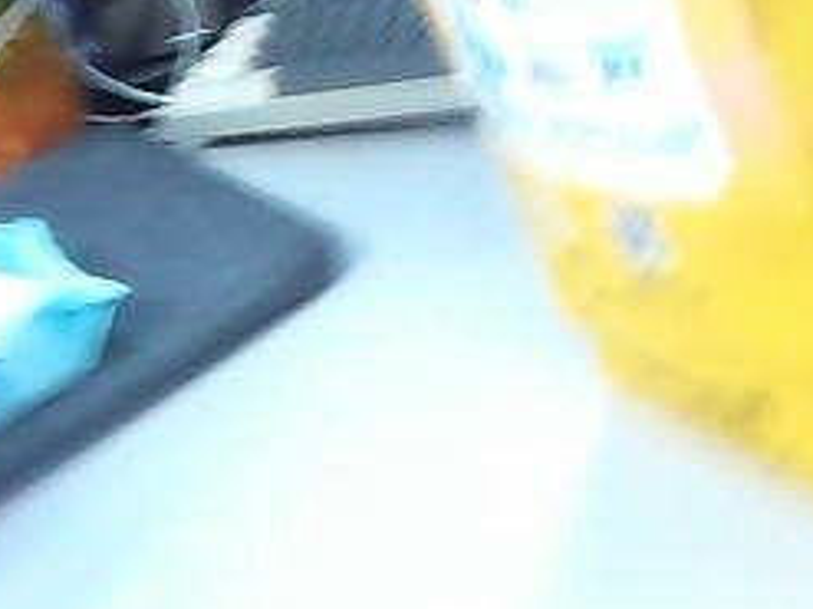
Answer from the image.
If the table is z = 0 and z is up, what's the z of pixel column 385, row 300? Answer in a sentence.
Relative to the table, the height of pixel column 385, row 300 is 0.0 centimetres.

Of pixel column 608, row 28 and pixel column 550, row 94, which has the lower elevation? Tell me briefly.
The one that's lower is pixel column 550, row 94.

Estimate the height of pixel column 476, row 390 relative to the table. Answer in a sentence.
Relative to the table, the height of pixel column 476, row 390 is 0.0 centimetres.

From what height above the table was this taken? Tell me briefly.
The camera is 28.4 centimetres above the table.

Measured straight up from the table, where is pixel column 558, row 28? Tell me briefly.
Pixel column 558, row 28 is 15.6 centimetres above the table.

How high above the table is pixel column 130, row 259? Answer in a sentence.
Measured up from the table, pixel column 130, row 259 is at 2.5 centimetres.

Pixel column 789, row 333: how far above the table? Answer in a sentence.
Relative to the table, the height of pixel column 789, row 333 is 7.1 centimetres.

